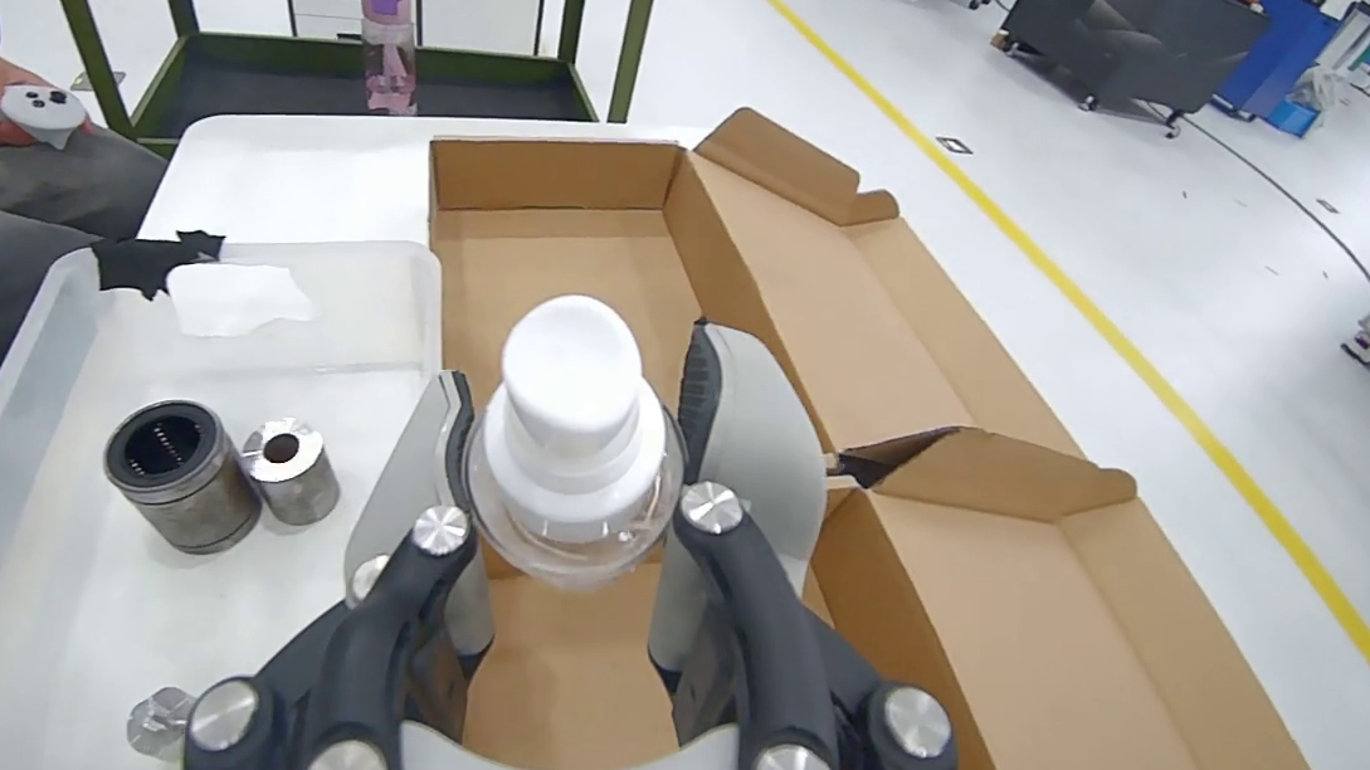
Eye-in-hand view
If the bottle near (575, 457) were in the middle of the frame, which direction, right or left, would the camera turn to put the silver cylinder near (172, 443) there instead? left
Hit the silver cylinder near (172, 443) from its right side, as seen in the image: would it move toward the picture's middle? no
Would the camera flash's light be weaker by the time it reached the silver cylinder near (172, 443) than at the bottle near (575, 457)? yes
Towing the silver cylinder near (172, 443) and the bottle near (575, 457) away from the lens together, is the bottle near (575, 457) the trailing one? yes
